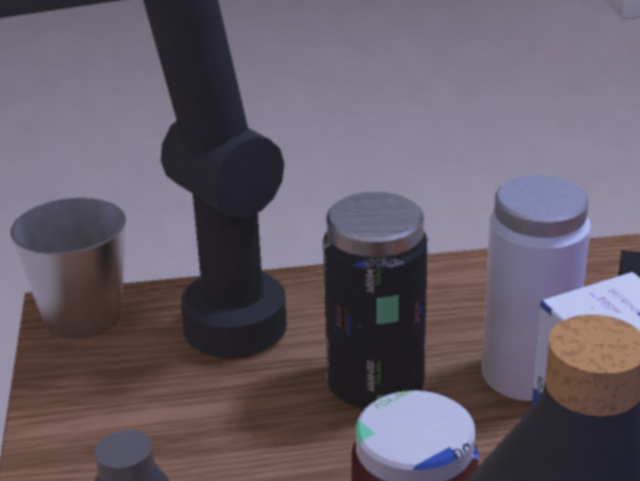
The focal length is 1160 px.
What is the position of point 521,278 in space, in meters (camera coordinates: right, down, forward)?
(0.131, 0.025, 0.750)

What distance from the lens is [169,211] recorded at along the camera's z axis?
2407 millimetres

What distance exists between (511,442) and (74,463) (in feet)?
1.524

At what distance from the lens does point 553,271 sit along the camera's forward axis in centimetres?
74.3

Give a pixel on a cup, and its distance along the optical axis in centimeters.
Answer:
[75,278], 85.2 centimeters

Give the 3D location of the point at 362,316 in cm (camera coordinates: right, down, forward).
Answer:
(2.8, 4.9, 75.9)

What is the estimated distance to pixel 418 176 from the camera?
8.222 ft

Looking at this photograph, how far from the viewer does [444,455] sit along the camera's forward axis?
58.8 centimetres

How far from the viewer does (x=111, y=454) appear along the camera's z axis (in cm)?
62.8

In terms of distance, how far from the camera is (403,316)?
76.3cm

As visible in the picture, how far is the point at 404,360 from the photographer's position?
2.566ft

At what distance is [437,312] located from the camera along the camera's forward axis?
90.4 centimetres
